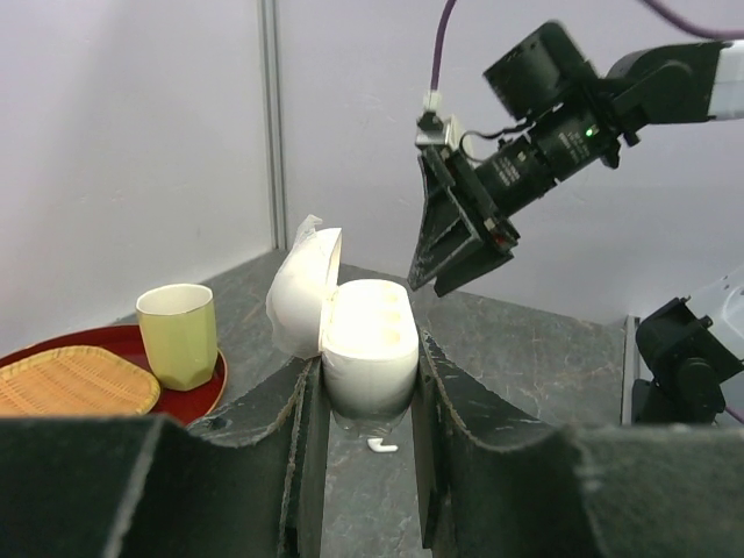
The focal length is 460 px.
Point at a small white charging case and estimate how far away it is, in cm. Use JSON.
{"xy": [357, 324], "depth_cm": 11.7}
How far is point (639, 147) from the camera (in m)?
0.671
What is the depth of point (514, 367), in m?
0.623
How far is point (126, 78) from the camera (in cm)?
66.9
